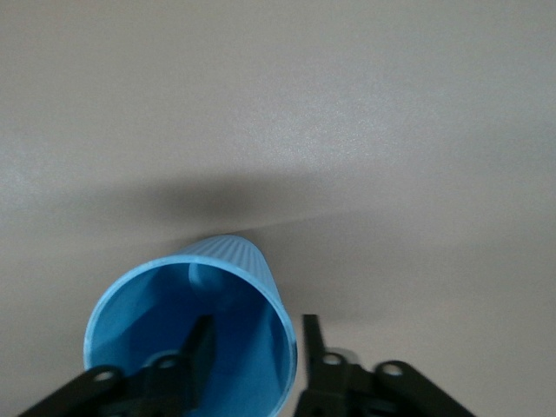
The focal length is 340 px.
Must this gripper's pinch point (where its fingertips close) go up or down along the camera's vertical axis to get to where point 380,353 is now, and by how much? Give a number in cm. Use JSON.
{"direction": "down", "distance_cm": 4.5}

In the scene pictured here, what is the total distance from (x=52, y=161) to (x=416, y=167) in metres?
0.24

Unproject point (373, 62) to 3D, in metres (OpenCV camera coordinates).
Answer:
(0.060, -0.095, 0.217)

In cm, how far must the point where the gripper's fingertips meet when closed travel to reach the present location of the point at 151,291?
6.5

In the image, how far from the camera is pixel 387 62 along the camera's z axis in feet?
0.71

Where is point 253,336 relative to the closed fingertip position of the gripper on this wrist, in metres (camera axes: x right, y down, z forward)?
(-0.005, 0.016, 0.035)

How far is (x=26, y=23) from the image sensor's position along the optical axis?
0.21 m

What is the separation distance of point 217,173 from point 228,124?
33mm

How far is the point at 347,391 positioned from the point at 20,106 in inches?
10.01

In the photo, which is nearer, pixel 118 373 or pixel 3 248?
pixel 118 373

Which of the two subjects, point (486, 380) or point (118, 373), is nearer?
point (118, 373)

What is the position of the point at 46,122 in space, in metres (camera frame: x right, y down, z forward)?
(-0.154, -0.057, 0.219)

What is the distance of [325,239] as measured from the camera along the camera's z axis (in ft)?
0.76

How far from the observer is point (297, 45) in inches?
8.45

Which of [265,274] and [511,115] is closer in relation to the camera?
[265,274]

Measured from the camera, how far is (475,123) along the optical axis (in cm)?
22.3

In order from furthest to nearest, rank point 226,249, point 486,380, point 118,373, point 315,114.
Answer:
1. point 486,380
2. point 315,114
3. point 226,249
4. point 118,373

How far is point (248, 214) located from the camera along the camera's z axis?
0.23 m

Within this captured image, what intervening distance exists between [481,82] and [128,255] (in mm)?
265

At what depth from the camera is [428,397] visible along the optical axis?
0.09 meters

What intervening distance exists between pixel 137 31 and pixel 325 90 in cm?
12.5

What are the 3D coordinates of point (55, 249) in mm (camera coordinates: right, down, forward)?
(-156, 28, 231)

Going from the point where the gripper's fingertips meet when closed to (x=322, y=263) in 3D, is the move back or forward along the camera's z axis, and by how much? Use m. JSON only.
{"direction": "forward", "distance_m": 0.071}

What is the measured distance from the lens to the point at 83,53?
213 mm

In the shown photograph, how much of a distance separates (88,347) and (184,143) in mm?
136

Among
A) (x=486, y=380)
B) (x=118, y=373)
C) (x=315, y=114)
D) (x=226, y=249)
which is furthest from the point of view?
(x=486, y=380)

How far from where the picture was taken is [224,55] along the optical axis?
21.5 cm
